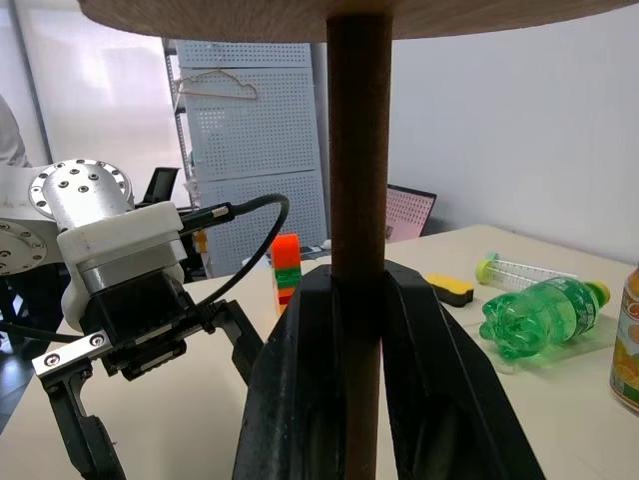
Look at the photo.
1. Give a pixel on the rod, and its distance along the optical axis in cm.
(x=359, y=150), 8cm
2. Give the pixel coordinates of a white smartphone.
no white smartphone in view
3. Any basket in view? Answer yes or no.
no
